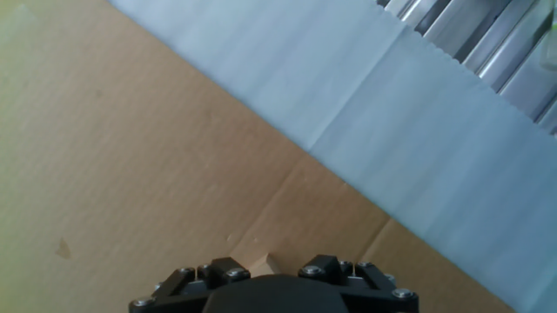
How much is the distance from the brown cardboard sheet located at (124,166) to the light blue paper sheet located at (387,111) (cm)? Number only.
22.3
